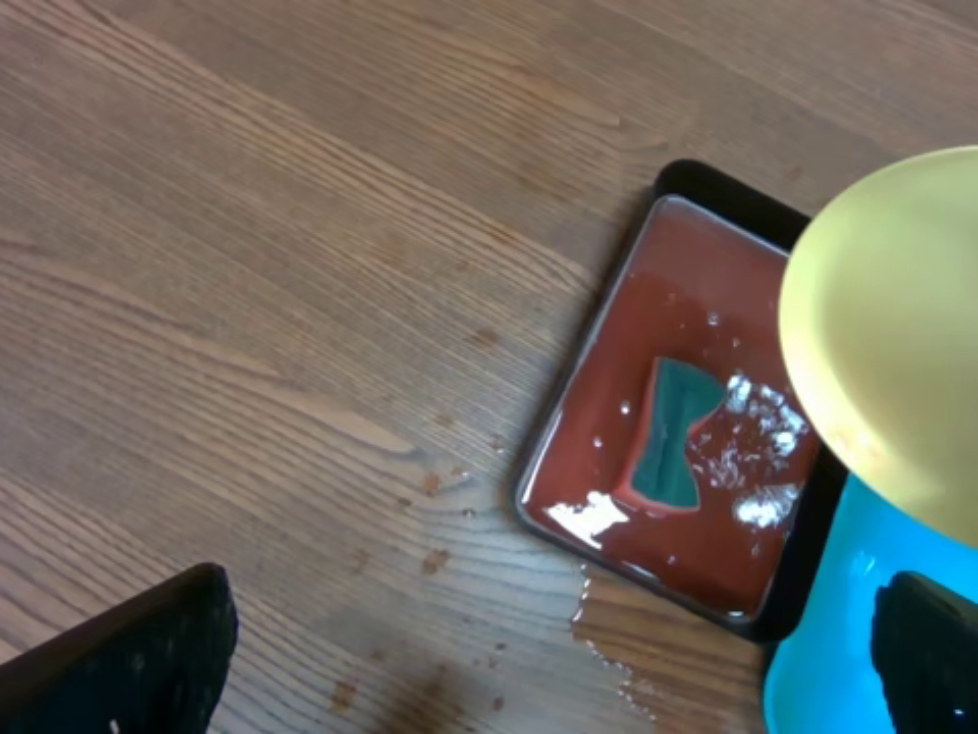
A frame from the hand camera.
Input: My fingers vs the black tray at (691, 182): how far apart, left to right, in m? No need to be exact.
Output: Something like 0.09 metres to the right.
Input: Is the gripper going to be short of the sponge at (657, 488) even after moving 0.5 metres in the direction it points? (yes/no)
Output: no
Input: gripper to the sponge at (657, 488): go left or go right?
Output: Right.
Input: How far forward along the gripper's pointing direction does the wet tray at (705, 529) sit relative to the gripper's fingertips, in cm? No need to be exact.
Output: About 26 centimetres, forward only.
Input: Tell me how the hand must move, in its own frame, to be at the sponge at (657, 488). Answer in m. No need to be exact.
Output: In the end effector's own frame, reaching the sponge at (657, 488) takes a move of 0.06 metres to the right, 0.17 metres down and 0.26 metres forward.
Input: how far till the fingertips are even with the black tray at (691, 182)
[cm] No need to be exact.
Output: Roughly 40 centimetres.
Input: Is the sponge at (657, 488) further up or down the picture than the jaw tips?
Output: The sponge at (657, 488) is further up in the picture.
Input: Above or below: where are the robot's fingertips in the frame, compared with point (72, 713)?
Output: In the frame, the robot's fingertips are above point (72, 713).
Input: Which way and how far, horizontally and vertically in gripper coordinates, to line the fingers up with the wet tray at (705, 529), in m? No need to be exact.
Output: Go 0.10 metres to the right and 0.21 metres down.
